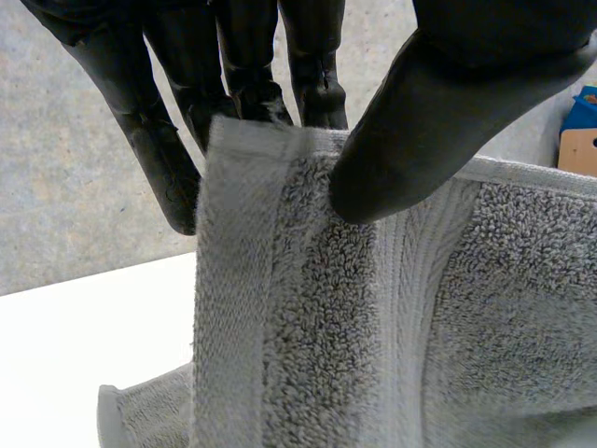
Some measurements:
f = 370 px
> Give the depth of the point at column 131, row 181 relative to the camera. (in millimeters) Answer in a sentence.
The range from the camera to the point at column 131, row 181 is 616 millimeters.
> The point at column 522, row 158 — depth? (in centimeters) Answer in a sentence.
The distance between the lens and the point at column 522, row 158 is 122.7 centimeters.
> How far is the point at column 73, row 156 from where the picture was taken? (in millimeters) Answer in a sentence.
In this image, the depth of the point at column 73, row 156 is roughly 566 millimeters.
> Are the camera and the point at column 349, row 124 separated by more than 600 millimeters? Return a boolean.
true
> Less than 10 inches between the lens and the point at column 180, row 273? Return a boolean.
false
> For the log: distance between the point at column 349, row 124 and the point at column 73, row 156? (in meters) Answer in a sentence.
A straight line from the point at column 349, row 124 to the point at column 73, row 156 would be 0.549 meters long.
